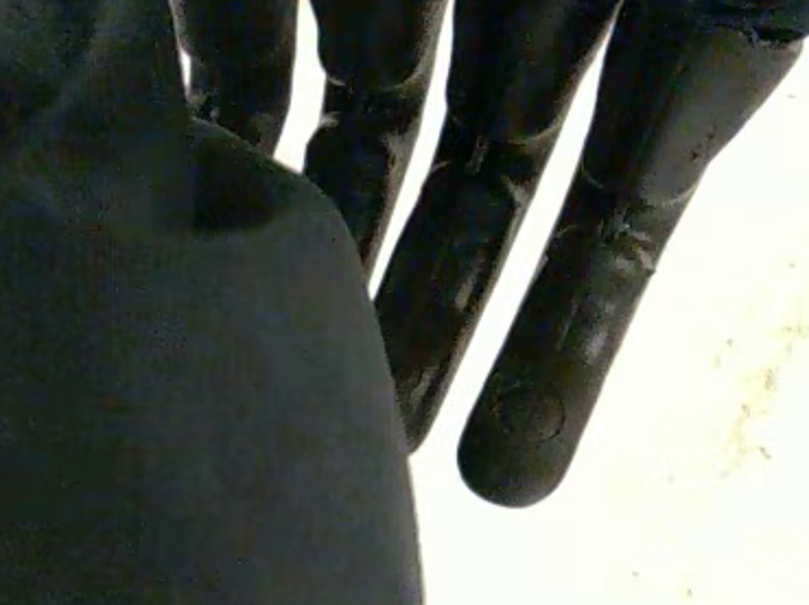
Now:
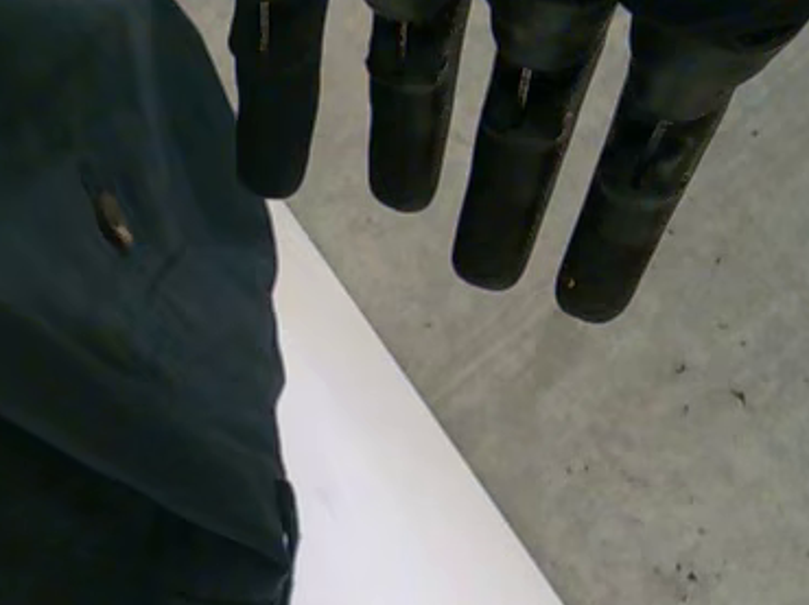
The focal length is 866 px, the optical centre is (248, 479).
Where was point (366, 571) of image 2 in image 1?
out of view
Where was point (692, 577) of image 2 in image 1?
out of view
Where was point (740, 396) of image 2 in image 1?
out of view
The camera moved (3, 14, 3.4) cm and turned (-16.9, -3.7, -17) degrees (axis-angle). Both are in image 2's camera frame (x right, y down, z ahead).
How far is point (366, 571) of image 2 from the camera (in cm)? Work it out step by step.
Match in image 1: out of view, so can't triangulate
Depth ≈ 38.4 cm
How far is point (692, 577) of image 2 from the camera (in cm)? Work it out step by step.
Match in image 1: out of view, so can't triangulate
Depth ≈ 54.5 cm
